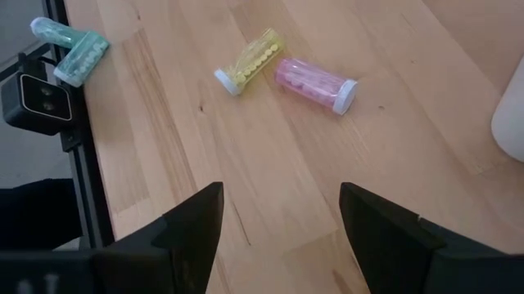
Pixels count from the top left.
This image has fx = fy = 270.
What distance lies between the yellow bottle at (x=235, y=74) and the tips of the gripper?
5.7 inches.

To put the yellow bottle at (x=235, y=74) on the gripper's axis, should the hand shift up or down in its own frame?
Up.

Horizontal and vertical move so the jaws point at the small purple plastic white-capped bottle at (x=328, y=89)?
1.5 inches right; 1.1 inches up.

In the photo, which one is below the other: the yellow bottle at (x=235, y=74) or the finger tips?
The finger tips.

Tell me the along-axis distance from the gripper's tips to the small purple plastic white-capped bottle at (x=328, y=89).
4.1 inches.

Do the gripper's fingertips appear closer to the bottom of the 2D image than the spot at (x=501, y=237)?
No.

